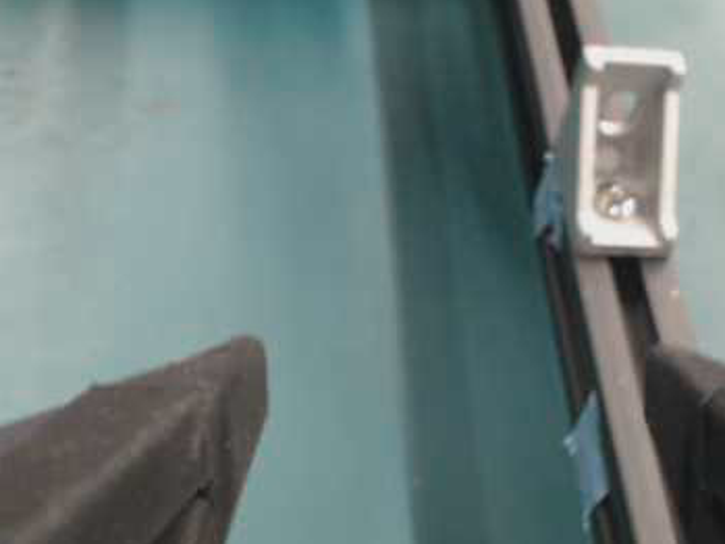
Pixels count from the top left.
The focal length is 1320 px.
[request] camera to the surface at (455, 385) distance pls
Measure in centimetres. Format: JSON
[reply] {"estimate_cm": 26.3}
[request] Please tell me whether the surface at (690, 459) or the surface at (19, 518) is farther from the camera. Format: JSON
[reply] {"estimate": "surface at (690, 459)"}
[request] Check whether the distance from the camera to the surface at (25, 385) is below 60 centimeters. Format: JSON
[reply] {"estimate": true}
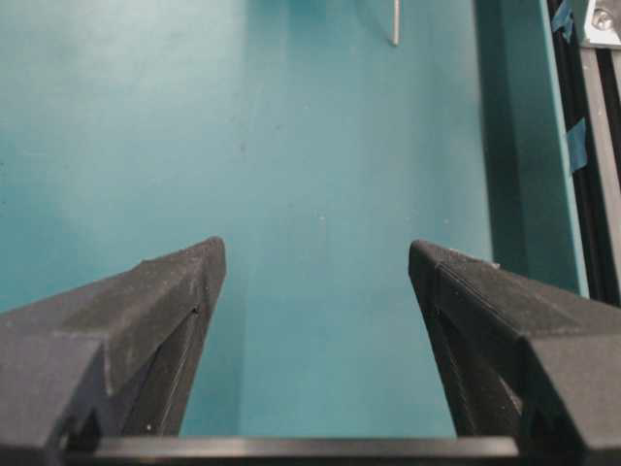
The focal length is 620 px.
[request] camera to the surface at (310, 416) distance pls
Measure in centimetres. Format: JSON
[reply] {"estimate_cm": 21.3}
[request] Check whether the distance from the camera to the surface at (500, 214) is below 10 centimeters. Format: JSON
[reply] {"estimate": false}
